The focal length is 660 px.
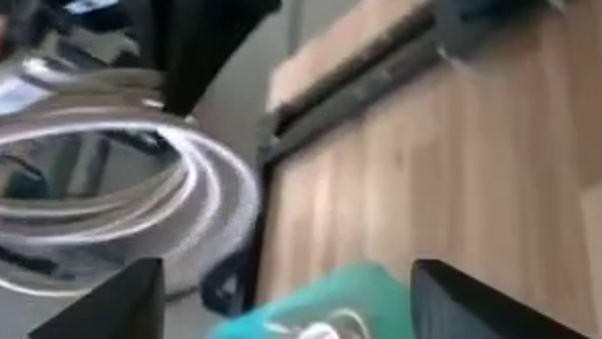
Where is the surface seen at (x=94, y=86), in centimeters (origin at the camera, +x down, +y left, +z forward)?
(-3.5, 8.7, 27.2)

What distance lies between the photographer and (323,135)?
0.831 meters

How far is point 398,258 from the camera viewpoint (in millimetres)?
631

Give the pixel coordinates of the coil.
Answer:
(88, 180)

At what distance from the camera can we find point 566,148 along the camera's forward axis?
0.535 metres

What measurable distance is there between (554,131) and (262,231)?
1.339 feet

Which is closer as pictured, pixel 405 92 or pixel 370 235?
pixel 370 235

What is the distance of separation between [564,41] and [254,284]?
0.431 meters

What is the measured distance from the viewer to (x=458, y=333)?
0.091 meters

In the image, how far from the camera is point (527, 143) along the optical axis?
567mm

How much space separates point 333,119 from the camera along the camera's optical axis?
809 mm

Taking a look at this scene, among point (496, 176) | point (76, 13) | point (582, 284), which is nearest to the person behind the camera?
point (76, 13)

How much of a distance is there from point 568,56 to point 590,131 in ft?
0.274

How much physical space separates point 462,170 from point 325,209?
0.193 metres

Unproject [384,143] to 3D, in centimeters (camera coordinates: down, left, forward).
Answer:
(-2.7, -8.7, 72.8)

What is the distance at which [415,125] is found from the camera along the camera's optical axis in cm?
69.9

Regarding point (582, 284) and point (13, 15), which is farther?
point (13, 15)

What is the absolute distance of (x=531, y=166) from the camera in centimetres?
55.3
